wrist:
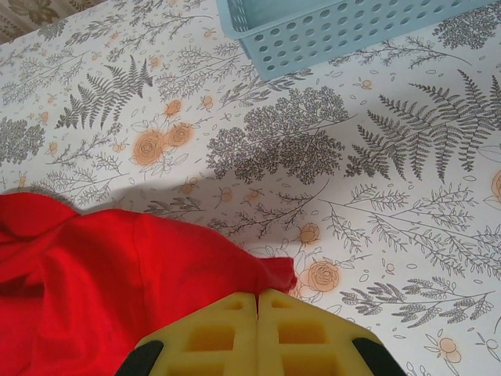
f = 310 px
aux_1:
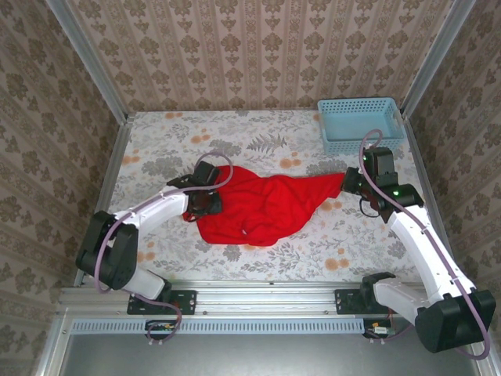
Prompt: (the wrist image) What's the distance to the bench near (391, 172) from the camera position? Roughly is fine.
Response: 11 inches

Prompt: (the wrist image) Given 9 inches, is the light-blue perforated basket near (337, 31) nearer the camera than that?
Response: no

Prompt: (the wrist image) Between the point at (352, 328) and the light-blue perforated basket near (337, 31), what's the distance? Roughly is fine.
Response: 11 inches

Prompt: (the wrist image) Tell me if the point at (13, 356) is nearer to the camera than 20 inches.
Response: yes

